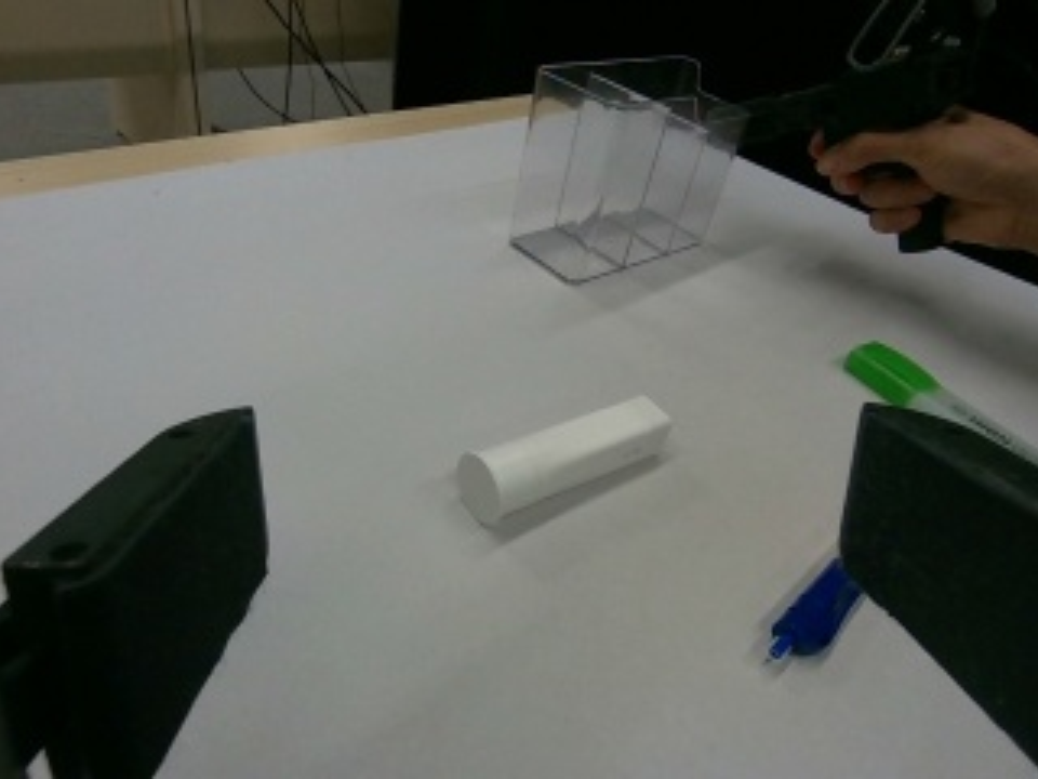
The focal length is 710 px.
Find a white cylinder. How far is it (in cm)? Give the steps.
Position in the image: (510, 475)
Endpoints: (555, 427), (574, 486)
Size in the image = √((574 − 555)² + (486 − 427)²) = 62 px
Physical size ≈ 2.3 cm
Distance = focal length × physical size ÷ size in the image = 710 × 2.3 ÷ 62 = 26.3 cm
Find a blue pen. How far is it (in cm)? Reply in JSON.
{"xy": [806, 624], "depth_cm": 22.9}
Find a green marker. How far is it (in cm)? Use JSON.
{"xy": [880, 365], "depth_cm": 35.4}
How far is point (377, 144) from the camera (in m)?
0.515
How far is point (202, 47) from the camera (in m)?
1.591
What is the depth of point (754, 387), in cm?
34.5
